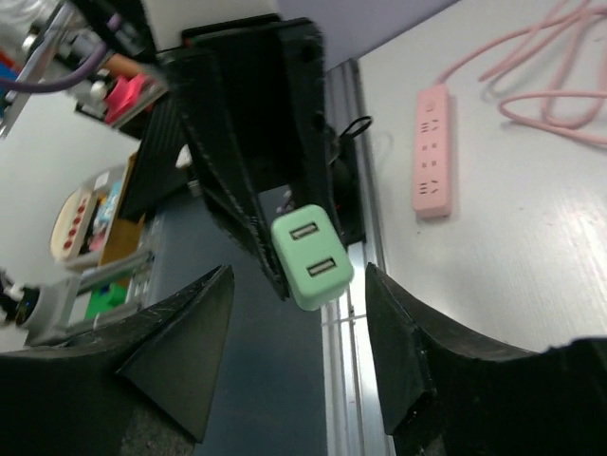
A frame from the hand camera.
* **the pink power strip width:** 0.045 m
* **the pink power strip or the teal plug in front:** The teal plug
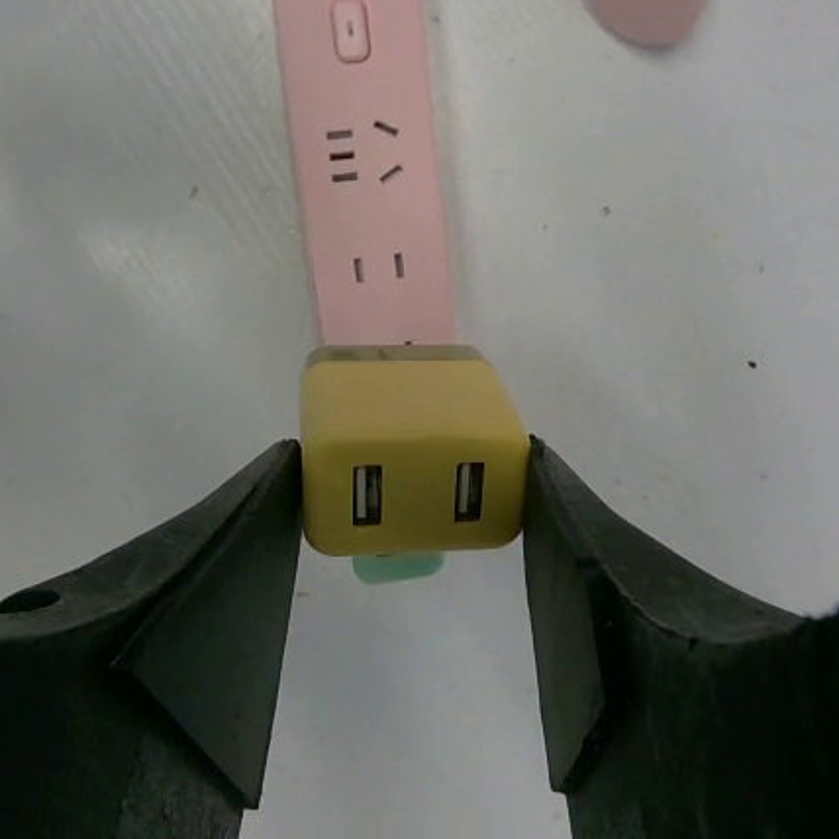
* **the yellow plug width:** 0.039 m
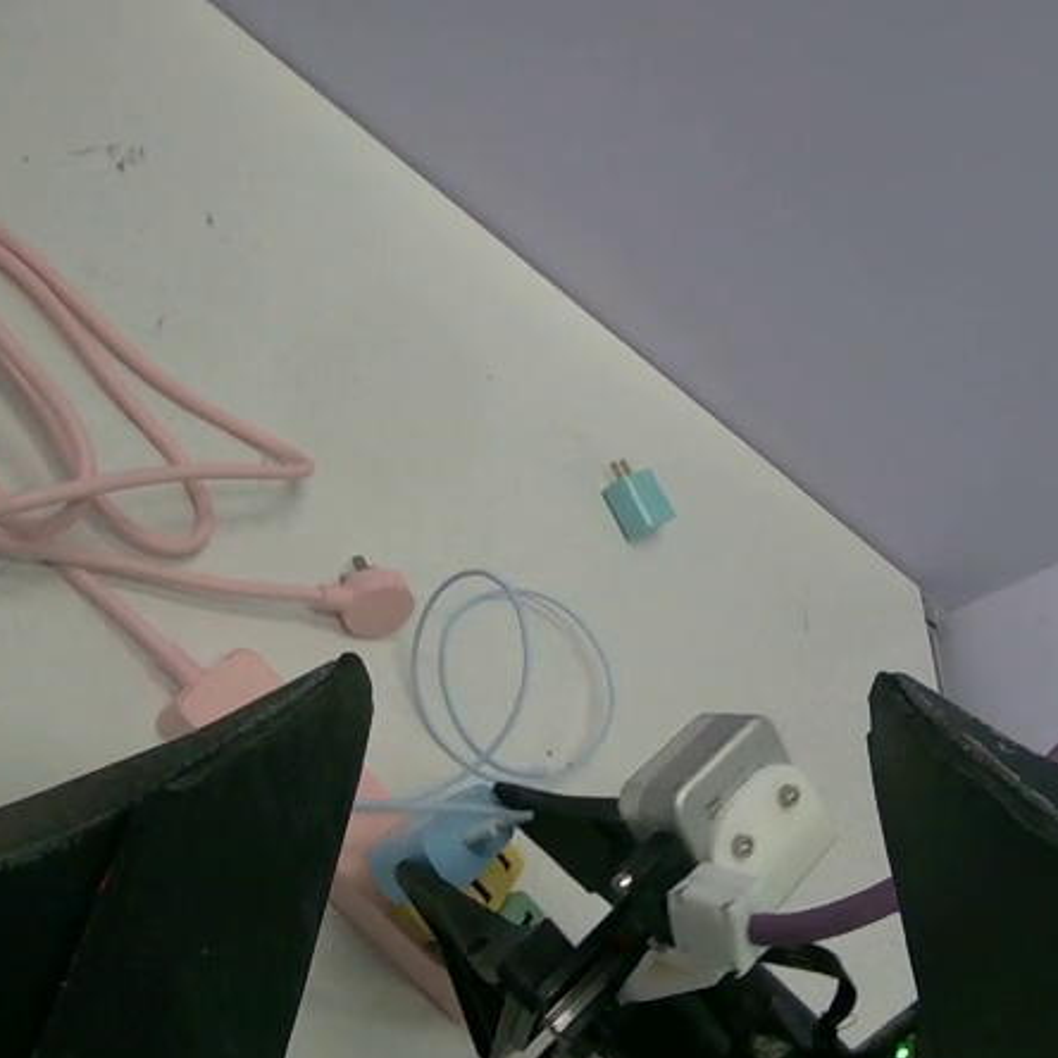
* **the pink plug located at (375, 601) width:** 0.037 m
